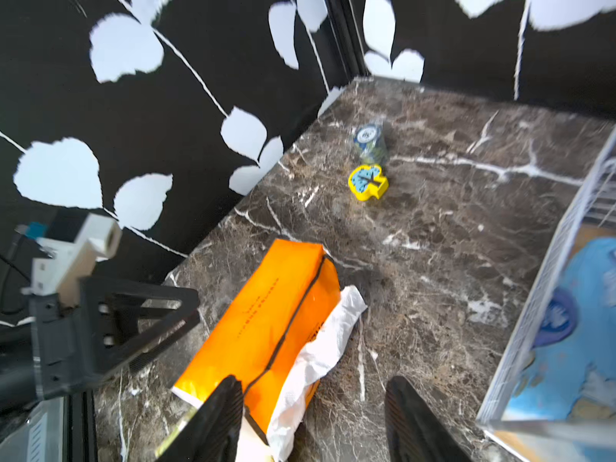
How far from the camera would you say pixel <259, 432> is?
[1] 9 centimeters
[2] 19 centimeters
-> [2] 19 centimeters
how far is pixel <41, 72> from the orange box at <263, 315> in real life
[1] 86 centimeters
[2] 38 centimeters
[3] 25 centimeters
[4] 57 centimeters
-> [2] 38 centimeters
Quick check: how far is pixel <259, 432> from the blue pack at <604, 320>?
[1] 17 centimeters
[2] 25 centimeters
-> [2] 25 centimeters
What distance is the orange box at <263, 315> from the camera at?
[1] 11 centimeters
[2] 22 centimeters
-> [2] 22 centimeters
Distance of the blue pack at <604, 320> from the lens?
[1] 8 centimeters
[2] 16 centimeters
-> [2] 16 centimeters
